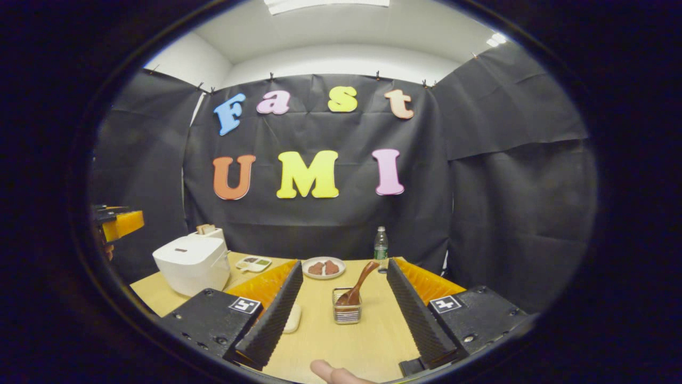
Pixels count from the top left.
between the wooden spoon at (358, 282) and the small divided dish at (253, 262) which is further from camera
small divided dish
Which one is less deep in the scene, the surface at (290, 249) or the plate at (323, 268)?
plate at (323, 268)
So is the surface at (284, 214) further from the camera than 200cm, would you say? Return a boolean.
false
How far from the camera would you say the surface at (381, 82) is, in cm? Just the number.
101.9
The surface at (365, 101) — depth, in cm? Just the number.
101.8
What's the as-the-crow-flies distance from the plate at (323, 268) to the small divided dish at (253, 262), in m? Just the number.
0.355
